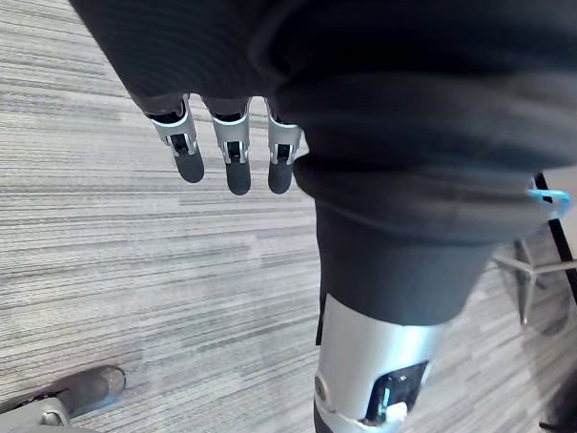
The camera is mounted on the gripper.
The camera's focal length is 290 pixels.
Work out how far the spot at <287, 108> is from the camera's viewpoint.
[A] 0.061 m [B] 0.092 m
Answer: [A] 0.061 m
Compared with the spot at <274, 310>, is the spot at <130, 336> closer to the camera?
[A] Yes [B] No
Answer: [A] Yes
How far does the camera sit from the spot at <53, 165>?
[A] 0.055 m [B] 0.523 m [C] 0.246 m [D] 0.116 m
Answer: [B] 0.523 m
Taking depth into account, what's the distance between the spot at <287, 108> and the spot at <53, 165>?
[A] 0.880 m [B] 0.626 m
Answer: [B] 0.626 m
Depth reading at the spot at <107, 422>?
[A] 0.459 m [B] 0.665 m [C] 0.317 m
Answer: [A] 0.459 m
